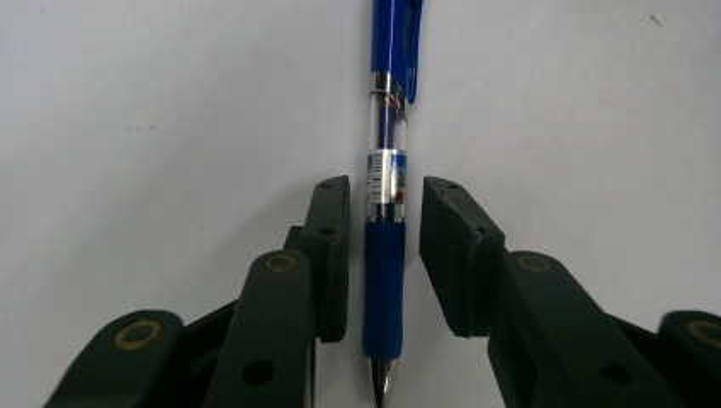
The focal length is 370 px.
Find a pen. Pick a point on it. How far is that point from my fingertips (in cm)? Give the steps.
Where the fingertips would meet: pixel (392, 228), depth ~ 11.4 cm
Pen: pixel (383, 260), depth ~ 9.6 cm
Ahead = object depth - fingertip depth = 9.6 - 11.4 = -1.8 cm
Right of the fingertips ~ -0.4 cm
Down from the fingertips ~ 0.7 cm
Total distance = sqrt(ahead**2 + right**2 + down**2) = sqrt((-1.8)**2 + (-0.4)**2 + 0.7**2) = 2.0 cm
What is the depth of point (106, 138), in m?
0.11
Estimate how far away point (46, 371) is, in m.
0.10
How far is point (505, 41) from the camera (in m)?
0.12
